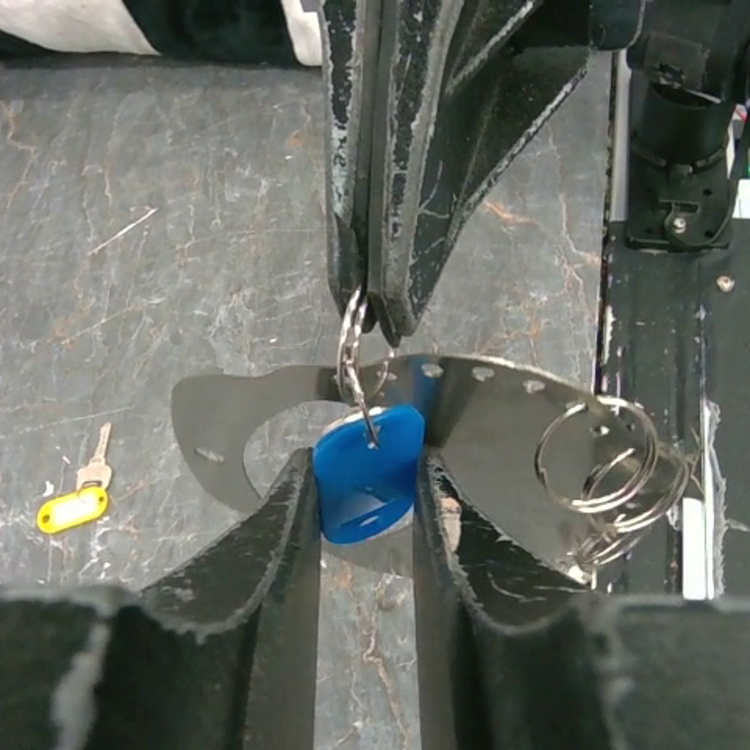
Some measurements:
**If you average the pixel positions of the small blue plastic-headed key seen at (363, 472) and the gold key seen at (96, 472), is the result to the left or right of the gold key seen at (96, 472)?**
right

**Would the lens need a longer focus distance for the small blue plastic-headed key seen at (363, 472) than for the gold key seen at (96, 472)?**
no

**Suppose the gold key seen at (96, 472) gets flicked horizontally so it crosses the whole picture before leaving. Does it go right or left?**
right

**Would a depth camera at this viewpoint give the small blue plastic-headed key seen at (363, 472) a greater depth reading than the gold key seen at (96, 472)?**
no

